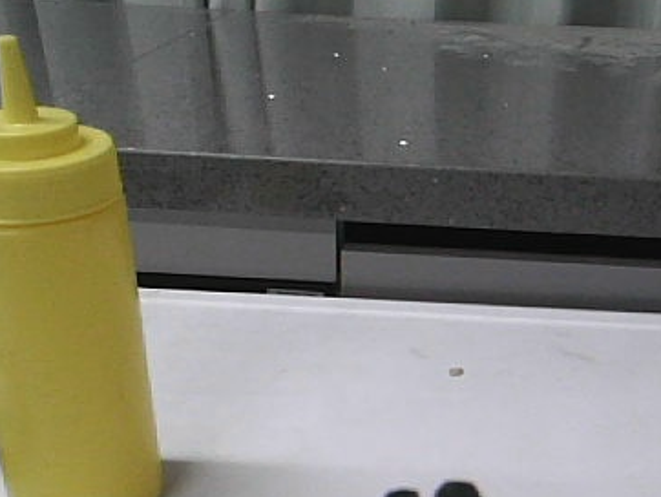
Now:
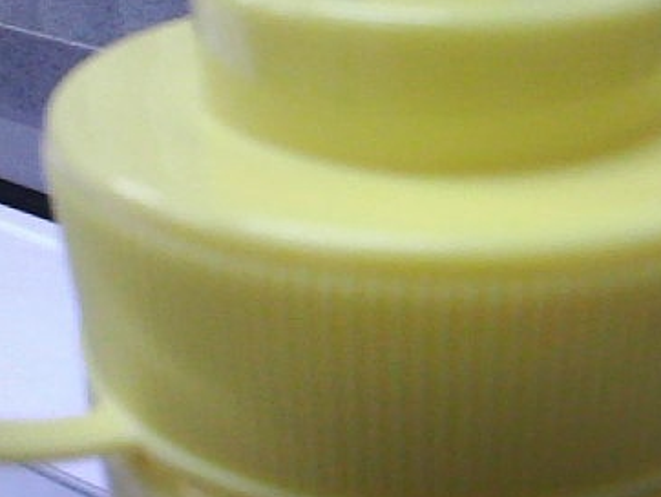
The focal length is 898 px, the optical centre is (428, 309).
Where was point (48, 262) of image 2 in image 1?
out of view
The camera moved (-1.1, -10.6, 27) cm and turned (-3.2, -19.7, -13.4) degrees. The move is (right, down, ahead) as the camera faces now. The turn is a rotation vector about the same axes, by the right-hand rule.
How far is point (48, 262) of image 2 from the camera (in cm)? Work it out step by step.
In image 1: out of view, so can't triangulate
Estimated depth ≈ 43.2 cm
